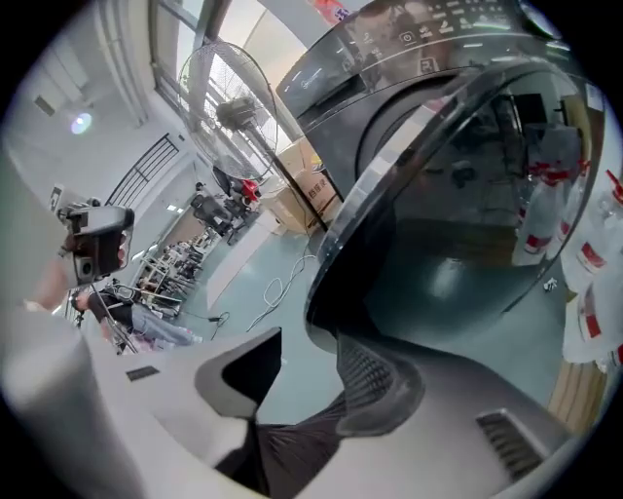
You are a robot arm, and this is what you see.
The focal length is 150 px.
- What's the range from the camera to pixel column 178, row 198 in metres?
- 3.51 m
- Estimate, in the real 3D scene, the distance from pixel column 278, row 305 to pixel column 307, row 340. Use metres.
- 0.37 m
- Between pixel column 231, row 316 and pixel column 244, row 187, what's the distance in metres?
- 2.25 m
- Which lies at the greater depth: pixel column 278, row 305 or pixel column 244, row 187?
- pixel column 244, row 187
